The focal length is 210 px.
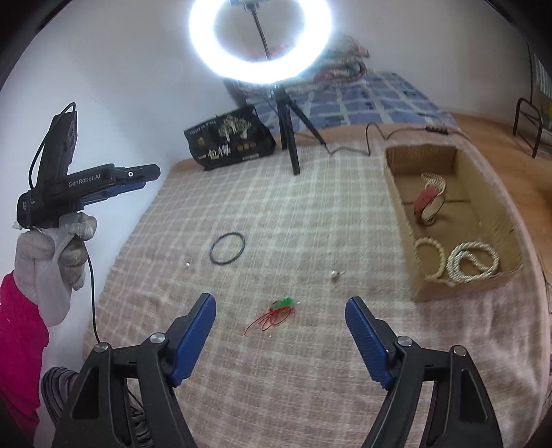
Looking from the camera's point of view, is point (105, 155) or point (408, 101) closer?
point (105, 155)

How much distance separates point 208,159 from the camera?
1.882ft

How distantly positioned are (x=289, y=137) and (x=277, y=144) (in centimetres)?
15.5

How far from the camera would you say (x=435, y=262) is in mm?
227

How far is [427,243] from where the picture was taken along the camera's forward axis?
0.245 meters

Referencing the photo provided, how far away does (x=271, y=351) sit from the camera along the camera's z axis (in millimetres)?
243

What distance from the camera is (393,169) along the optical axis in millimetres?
342

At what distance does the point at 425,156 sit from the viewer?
11.89 inches

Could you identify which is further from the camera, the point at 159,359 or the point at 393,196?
the point at 393,196

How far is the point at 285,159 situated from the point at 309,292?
352mm

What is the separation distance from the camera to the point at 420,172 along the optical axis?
326 millimetres

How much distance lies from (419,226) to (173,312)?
0.427 m

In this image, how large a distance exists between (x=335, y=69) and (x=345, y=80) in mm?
82

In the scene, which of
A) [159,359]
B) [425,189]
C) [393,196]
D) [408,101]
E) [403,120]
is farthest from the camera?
[408,101]

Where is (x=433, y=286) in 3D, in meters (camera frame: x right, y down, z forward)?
(0.163, 0.049, 0.176)

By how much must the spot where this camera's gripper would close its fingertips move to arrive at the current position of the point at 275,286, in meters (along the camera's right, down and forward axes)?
(-0.004, 0.030, 0.169)

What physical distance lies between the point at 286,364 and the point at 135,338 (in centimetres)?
30.3

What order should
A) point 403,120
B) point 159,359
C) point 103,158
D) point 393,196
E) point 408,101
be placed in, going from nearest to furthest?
point 159,359 → point 393,196 → point 103,158 → point 403,120 → point 408,101

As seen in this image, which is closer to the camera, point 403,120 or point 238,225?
point 238,225

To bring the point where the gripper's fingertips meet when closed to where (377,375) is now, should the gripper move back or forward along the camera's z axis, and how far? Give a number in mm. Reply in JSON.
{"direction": "back", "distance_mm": 65}

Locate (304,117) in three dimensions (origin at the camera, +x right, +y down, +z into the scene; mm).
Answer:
(61, -282, 432)

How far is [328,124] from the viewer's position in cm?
59.9

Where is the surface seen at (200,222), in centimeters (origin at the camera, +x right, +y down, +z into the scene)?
(-17.1, -3.7, 45.0)

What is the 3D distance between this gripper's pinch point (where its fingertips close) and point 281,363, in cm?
15.2

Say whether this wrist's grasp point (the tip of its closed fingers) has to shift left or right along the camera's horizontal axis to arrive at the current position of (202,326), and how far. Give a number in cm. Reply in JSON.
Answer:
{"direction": "left", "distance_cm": 3.7}

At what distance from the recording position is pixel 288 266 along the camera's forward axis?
31.2 cm

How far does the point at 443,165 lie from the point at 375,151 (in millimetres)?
166
